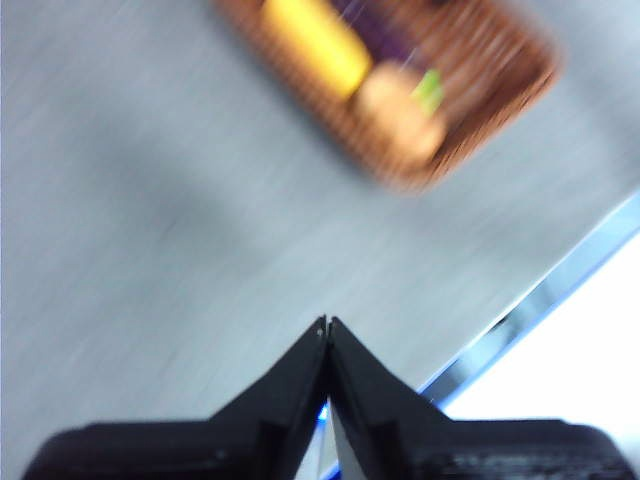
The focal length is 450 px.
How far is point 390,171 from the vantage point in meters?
0.426

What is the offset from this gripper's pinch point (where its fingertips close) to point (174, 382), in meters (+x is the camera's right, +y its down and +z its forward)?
(-0.127, 0.091, 0.246)

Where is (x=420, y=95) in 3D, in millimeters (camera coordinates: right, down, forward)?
(98, -154, 482)

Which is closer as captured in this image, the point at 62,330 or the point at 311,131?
the point at 62,330

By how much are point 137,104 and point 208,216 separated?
13.8cm

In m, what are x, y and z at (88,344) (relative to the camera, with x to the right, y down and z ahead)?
(-0.197, 0.086, 0.376)

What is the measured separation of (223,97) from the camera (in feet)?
1.559

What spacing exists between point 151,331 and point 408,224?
26.3 centimetres

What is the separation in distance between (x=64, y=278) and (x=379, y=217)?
0.292 meters

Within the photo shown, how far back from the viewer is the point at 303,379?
93 millimetres

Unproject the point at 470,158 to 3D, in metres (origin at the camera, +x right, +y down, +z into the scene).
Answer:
(0.160, -0.092, 0.508)

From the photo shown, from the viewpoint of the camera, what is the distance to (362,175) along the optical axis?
18.75 inches

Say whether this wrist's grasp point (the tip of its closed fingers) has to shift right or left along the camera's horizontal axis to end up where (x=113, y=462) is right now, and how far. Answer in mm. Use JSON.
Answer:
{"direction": "left", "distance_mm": 24}

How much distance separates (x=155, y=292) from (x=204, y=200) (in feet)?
0.318

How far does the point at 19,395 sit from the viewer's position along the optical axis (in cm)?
35.5

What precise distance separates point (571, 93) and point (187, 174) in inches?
18.58

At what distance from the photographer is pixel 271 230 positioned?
43.7 centimetres

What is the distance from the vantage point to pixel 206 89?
47.5 cm

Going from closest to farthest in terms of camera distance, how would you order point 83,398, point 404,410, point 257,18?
point 404,410
point 83,398
point 257,18

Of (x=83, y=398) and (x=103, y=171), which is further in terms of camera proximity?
(x=103, y=171)

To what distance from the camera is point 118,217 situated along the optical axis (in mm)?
415

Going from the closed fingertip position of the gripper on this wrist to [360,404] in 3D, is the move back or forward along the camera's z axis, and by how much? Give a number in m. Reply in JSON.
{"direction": "back", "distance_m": 0.050}

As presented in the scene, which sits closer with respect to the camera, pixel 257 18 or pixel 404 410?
pixel 404 410

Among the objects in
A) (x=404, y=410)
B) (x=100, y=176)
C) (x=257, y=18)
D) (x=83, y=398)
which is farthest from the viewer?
(x=257, y=18)

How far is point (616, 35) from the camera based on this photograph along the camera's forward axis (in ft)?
2.031

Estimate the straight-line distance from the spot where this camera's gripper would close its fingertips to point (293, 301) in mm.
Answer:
289

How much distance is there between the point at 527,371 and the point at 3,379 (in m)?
0.455
